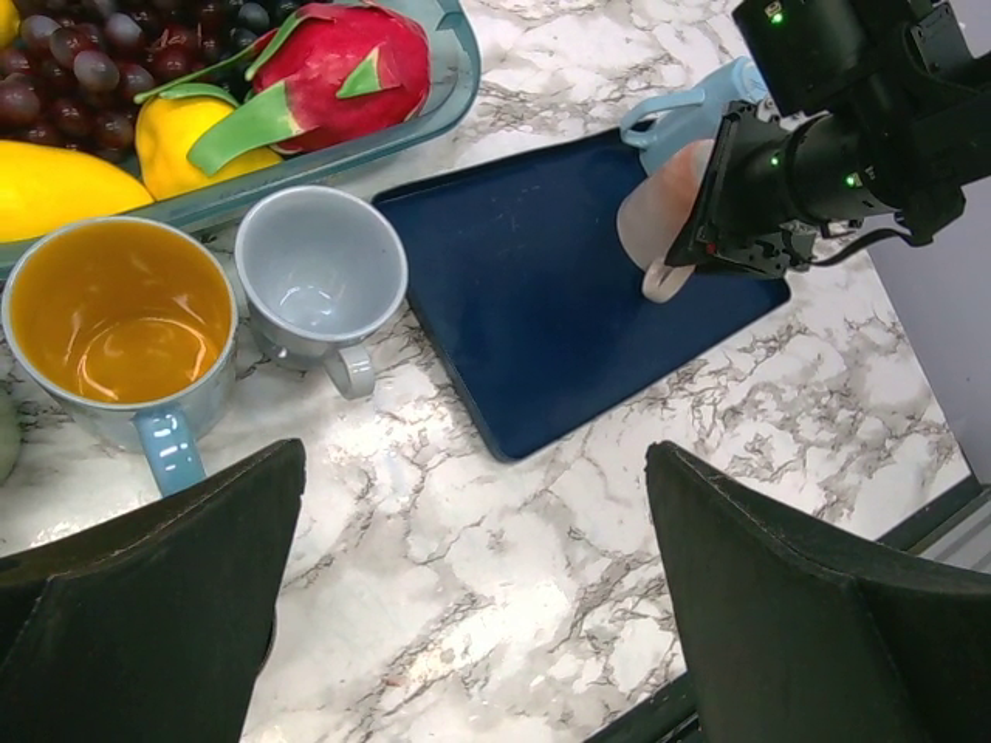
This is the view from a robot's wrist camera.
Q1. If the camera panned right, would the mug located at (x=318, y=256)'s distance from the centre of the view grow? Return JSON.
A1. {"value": "yes"}

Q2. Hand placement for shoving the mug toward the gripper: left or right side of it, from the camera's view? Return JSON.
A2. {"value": "left"}

